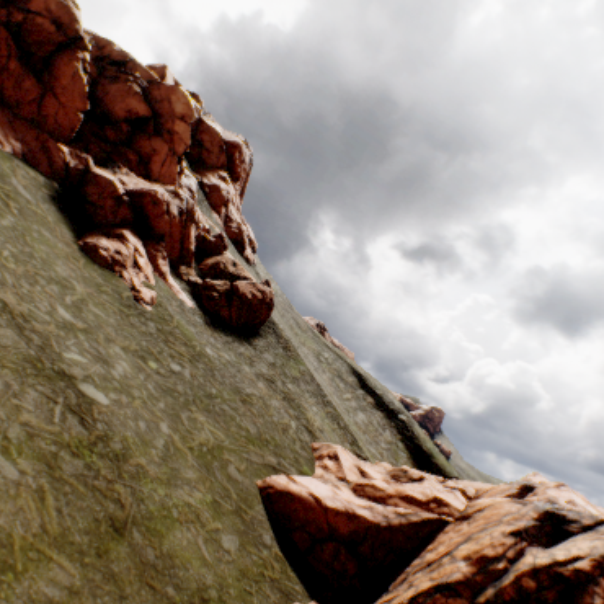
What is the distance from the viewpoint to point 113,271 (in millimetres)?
34114

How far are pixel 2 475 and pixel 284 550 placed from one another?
13363mm

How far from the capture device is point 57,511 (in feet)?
55.4

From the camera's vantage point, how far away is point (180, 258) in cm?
4377

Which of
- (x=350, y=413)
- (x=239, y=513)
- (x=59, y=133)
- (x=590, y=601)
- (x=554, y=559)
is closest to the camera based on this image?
(x=590, y=601)

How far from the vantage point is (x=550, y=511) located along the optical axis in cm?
2084

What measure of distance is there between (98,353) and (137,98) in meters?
31.6

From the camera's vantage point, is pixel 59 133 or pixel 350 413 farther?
pixel 350 413

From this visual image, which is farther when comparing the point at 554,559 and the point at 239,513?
the point at 239,513

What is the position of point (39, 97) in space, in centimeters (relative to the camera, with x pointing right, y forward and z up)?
(-1798, 3622, 1405)

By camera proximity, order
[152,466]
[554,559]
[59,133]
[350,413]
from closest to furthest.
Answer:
[554,559] < [152,466] < [59,133] < [350,413]

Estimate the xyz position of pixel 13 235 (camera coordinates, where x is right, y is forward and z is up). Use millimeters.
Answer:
(-14595, 26734, 3341)

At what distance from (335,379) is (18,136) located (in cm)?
4277

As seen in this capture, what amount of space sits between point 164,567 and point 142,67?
1933 inches

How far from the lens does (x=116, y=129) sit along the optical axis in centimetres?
4749

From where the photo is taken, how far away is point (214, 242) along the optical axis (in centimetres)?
5054

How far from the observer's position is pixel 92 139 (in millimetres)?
44117

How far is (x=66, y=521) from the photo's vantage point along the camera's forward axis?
16.8 meters

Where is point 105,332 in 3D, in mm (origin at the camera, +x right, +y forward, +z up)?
(-10402, 27821, -1610)

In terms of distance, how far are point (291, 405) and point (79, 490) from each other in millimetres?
21158

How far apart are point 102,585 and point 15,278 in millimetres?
14178

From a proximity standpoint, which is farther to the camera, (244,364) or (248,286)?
(248,286)

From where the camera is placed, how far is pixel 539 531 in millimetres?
20120
